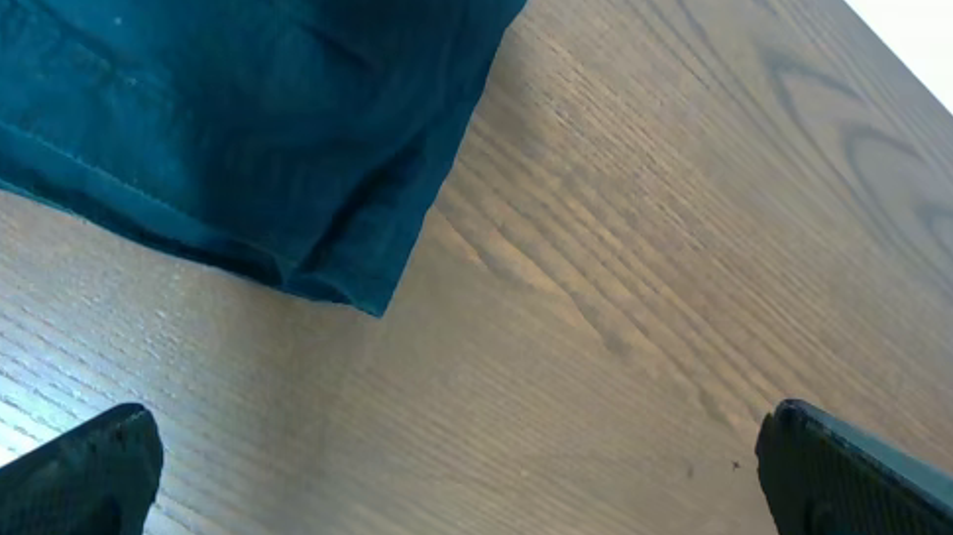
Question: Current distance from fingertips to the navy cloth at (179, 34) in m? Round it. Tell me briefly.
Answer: Estimated at 0.22 metres.

